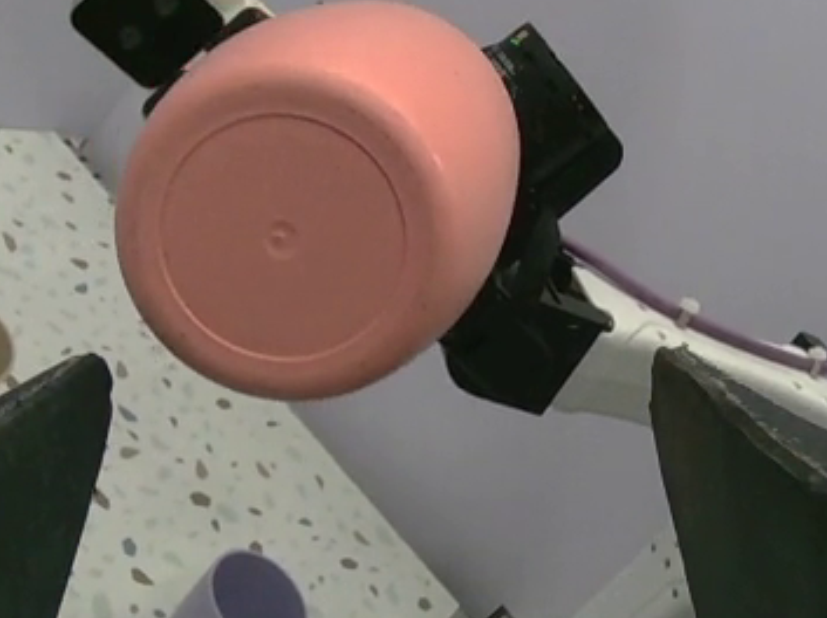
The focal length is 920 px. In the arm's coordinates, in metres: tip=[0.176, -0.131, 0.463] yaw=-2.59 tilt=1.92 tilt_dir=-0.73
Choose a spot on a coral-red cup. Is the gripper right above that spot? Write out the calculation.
Coral-red cup: at (315, 207)
Spot straight below the gripper: (381, 359)
Offset right in the picture ≈ -0.025 m
Offset up in the picture ≈ -0.004 m
Picture right, in the arm's axes = (cos(yaw), sin(yaw)) = (cos(-2.59), sin(-2.59)) = (-0.852, -0.524)
Picture up, in the arm's axes = (-sin(yaw), cos(yaw)) = (0.524, -0.852)
Move = offset right × picture right + offset up × picture up = -0.025 × (-0.852, -0.524) + (-0.004) × (0.524, -0.852) = (0.019, 0.017) m
New position = tip + move = (0.176, -0.131) + (0.019, 0.017) = (0.195, -0.114) m
Distance to move = √(0.019² + 0.017²) = 0.025 m
Lined up (within 0.02 m)? 0.025 ≥ 0.02, so no
